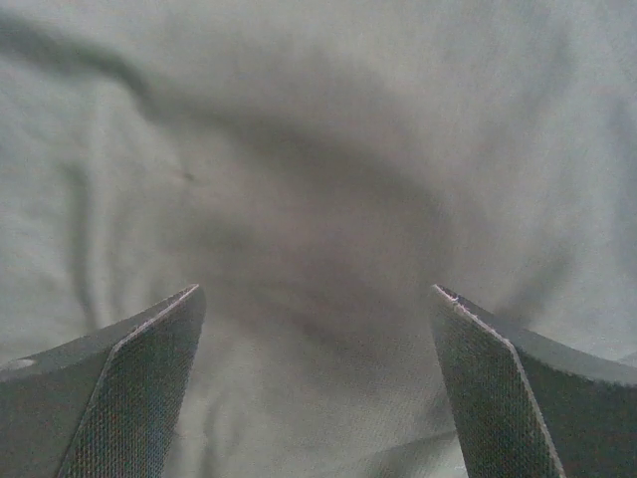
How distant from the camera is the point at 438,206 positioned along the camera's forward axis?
6.27 inches

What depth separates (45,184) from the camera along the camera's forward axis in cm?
17.4

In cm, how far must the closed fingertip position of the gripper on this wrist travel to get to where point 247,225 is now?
4.4

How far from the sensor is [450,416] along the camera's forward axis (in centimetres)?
17.7

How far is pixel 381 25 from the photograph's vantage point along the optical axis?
14.8cm

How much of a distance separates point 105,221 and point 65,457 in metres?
0.13

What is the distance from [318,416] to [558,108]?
0.545 ft

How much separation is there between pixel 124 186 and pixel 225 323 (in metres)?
0.07

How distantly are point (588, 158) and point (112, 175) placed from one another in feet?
0.64

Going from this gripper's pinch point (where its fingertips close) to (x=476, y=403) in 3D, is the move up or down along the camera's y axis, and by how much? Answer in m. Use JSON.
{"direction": "down", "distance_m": 0.023}

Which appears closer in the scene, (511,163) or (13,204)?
(511,163)

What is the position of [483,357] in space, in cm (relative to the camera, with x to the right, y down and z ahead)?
(4.2, 2.9, 9.8)

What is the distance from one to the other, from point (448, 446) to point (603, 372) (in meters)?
0.13

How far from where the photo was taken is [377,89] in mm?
153

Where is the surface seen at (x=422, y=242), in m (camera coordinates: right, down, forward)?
(0.043, 0.000, 0.163)

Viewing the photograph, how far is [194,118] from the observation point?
0.530 feet

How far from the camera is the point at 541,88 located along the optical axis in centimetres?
14.7

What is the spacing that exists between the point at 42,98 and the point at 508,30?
0.19 metres

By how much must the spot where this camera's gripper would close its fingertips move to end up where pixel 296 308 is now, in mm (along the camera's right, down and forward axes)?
(-9, 10, 25)

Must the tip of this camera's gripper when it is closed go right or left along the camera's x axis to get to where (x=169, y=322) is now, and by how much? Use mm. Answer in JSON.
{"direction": "left", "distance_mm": 42}

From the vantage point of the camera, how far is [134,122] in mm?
164

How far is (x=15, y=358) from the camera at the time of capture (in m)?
0.19

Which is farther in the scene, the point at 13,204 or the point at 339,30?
the point at 13,204

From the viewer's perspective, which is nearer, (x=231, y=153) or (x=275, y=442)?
(x=231, y=153)

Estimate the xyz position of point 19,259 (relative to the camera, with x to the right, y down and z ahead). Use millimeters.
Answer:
(-141, 8, 182)
